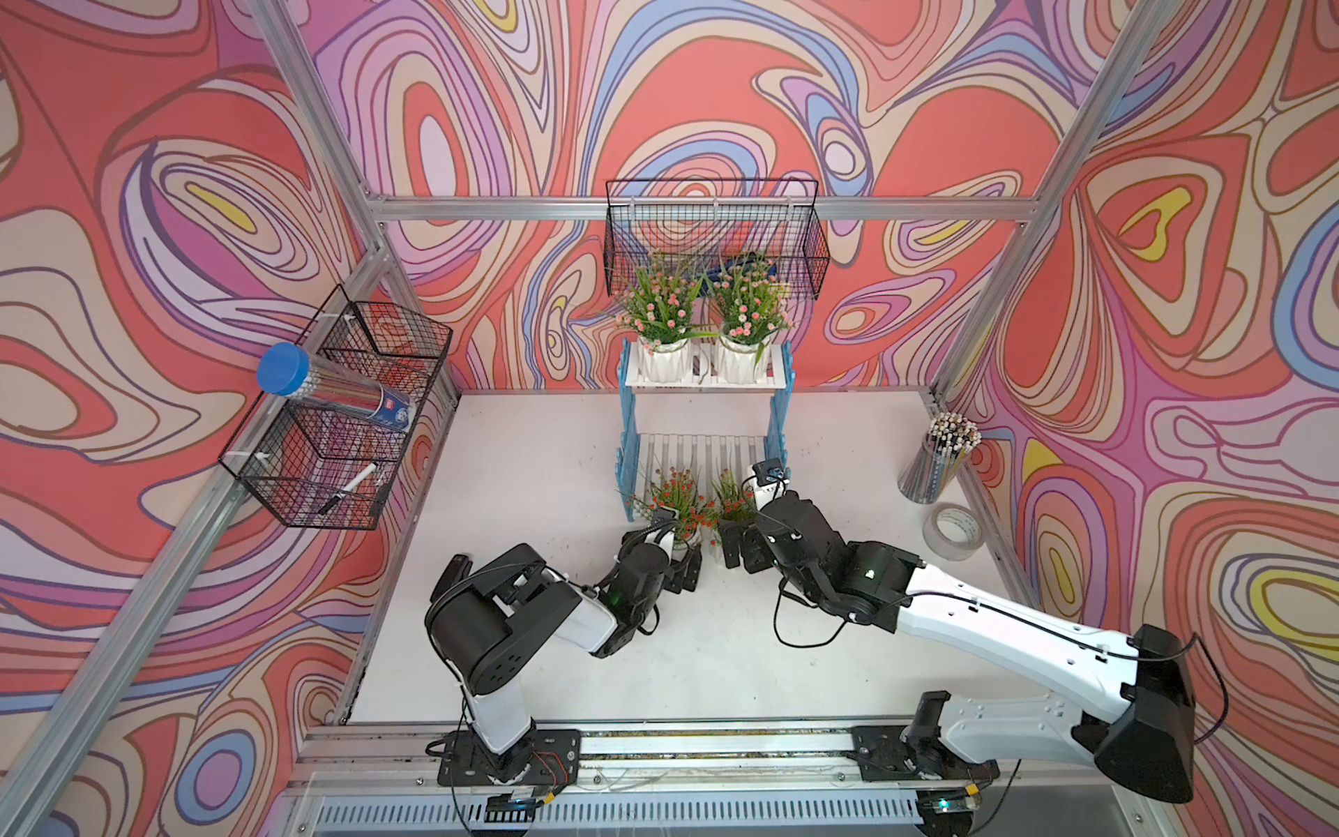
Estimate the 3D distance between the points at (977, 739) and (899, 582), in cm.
24.1
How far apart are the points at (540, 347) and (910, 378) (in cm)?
89.5
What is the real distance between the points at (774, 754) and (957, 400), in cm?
89.2
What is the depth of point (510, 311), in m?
1.092
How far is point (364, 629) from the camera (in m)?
0.915
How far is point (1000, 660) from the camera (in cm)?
46.5
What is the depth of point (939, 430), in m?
0.914
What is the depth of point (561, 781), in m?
0.722
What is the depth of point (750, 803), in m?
0.715
